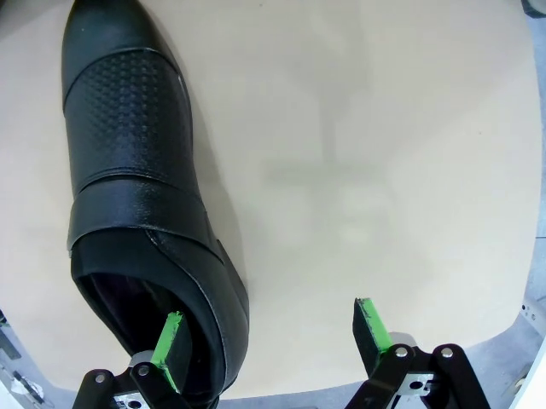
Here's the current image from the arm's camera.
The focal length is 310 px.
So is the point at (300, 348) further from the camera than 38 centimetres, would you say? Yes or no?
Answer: No
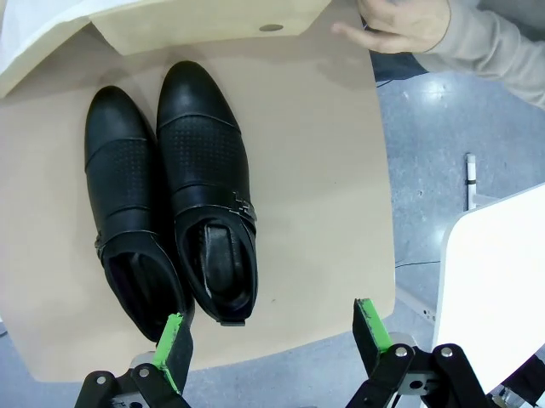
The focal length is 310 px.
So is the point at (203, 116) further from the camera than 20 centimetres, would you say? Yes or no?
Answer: Yes
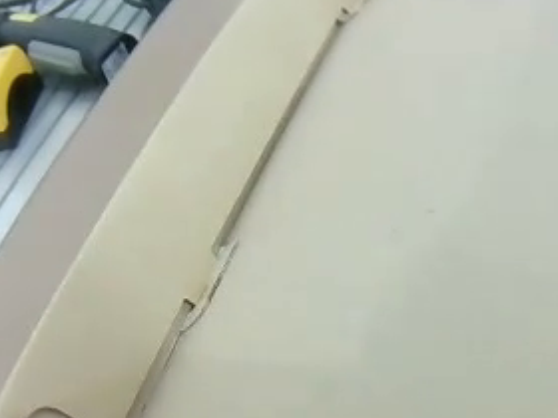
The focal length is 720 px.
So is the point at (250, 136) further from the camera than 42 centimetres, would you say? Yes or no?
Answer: No
